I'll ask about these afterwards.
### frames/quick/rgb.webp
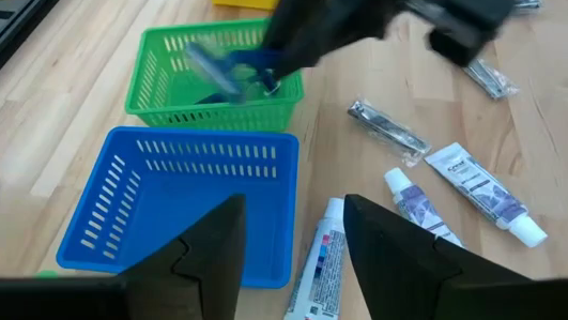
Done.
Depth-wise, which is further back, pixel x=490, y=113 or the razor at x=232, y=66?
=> Pixel x=490, y=113
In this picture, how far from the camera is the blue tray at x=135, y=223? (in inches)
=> About 11.3 inches
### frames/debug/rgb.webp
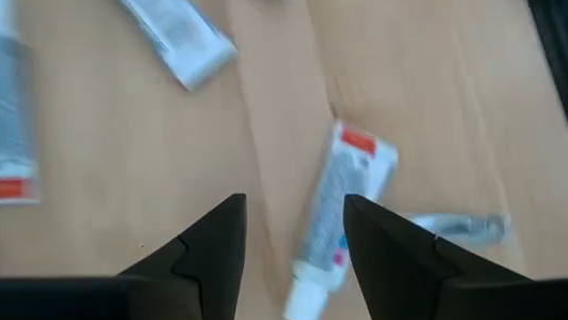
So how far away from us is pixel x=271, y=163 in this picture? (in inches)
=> About 7.3 inches
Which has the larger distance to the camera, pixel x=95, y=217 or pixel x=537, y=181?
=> Pixel x=537, y=181
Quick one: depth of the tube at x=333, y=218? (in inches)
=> About 6.9 inches
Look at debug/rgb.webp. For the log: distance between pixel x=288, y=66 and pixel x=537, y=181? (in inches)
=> About 6.5 inches
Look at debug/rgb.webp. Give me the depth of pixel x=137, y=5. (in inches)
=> About 6.6 inches
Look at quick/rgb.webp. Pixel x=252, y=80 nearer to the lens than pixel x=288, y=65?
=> No
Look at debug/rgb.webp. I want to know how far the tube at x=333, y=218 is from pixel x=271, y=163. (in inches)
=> About 1.7 inches
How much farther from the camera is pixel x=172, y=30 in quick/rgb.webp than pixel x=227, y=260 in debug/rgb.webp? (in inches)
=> 10.2 inches
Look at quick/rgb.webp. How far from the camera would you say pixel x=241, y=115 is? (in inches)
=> About 11.9 inches
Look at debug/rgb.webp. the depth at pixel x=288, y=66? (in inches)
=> About 7.7 inches
